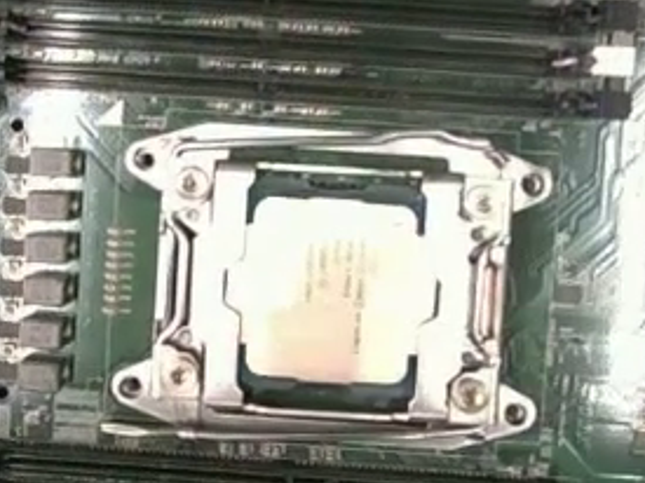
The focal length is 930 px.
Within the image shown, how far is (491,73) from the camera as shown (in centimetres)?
22.5

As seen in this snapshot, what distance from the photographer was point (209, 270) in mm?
224

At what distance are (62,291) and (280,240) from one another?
54mm

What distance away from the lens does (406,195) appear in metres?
0.22

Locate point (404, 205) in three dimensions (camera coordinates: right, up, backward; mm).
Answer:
(20, 9, -224)

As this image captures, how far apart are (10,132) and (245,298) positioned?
0.07m

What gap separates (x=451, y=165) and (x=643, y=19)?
0.196 ft

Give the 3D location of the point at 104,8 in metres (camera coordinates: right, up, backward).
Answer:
(-0.053, 0.057, -0.221)

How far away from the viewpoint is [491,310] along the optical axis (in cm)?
22.7

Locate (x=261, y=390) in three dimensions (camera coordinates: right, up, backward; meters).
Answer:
(-0.015, -0.036, -0.231)

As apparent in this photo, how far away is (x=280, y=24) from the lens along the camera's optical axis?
224mm

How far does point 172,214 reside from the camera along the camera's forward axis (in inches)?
8.86

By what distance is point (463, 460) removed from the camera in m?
0.24

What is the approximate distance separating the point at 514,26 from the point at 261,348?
99 millimetres

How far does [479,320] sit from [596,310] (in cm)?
3.0

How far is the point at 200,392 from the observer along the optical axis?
0.23 meters

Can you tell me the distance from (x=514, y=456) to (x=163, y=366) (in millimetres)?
90

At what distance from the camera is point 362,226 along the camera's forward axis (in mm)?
222
